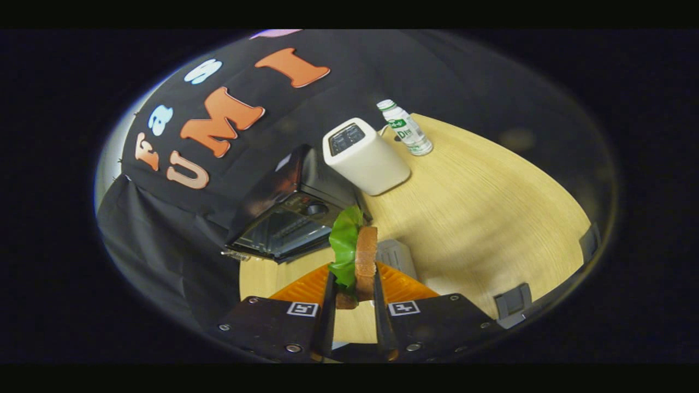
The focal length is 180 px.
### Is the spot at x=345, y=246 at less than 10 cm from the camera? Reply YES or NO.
NO

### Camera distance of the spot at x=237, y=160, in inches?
Somewhere near 28.9 in.

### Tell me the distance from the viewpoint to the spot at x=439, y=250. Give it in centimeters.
Its depth is about 25.6 cm.

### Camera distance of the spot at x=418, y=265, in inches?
10.4 in.

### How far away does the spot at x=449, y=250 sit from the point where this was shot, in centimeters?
Approximately 24.5 cm.

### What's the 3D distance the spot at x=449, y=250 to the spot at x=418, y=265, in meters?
Best guess: 0.058 m.

